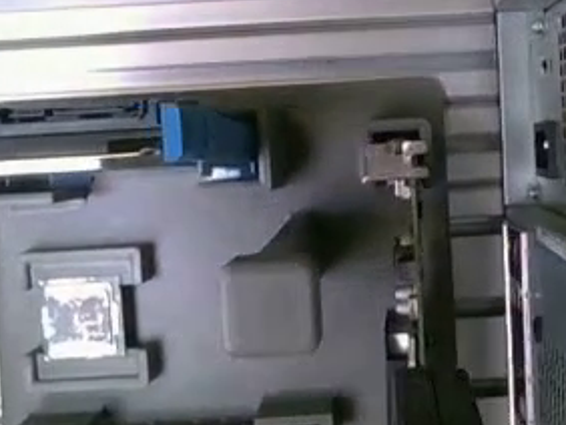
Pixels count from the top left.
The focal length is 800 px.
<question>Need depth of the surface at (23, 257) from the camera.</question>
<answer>38.1 cm</answer>
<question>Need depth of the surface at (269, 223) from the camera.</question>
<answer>37.6 cm</answer>
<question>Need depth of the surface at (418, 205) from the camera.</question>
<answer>29.3 cm</answer>
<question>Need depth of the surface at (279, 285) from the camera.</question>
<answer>23.9 cm</answer>
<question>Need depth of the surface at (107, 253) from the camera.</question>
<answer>37.5 cm</answer>
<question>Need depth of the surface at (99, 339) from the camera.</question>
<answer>37.8 cm</answer>
